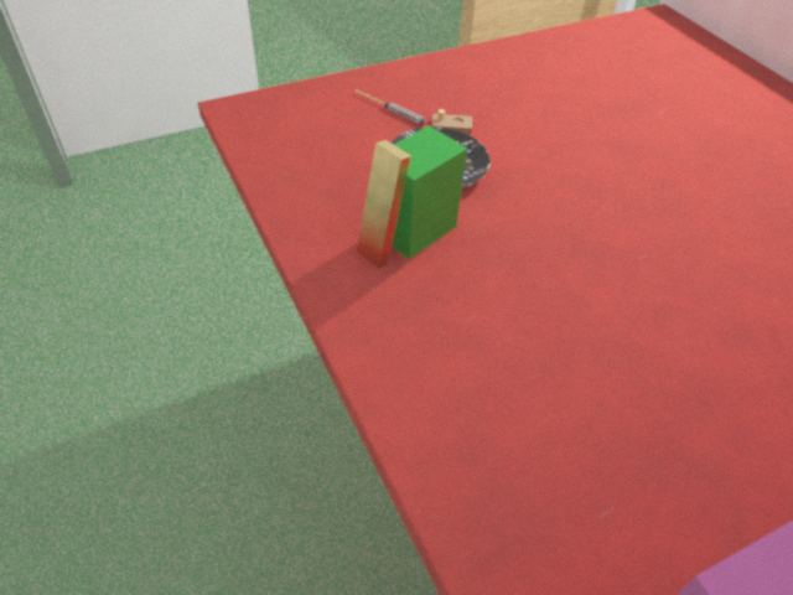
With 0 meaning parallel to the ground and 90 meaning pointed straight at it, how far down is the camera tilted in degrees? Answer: About 48°
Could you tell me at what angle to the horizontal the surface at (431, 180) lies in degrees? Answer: About 90°
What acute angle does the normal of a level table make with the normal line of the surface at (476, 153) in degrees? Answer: About 37°
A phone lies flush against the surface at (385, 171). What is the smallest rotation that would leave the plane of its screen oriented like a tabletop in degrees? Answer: About 78°
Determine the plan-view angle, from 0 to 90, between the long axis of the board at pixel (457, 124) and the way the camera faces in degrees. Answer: About 89°
